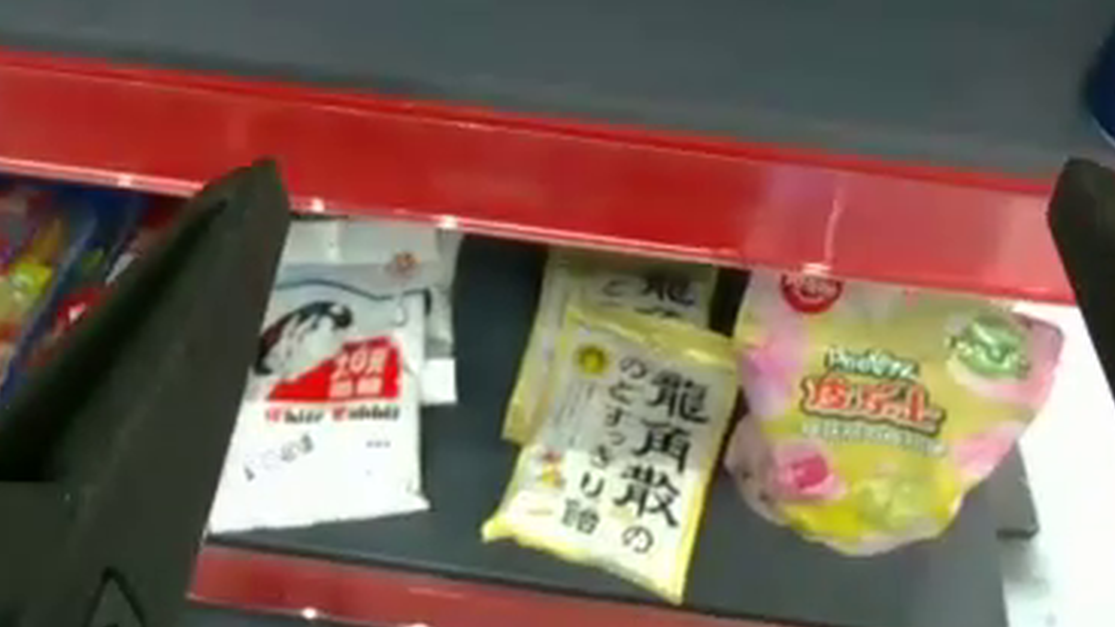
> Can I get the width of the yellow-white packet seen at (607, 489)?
12.3 cm
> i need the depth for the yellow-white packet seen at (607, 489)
66.7 cm
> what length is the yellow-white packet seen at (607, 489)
18.8 cm
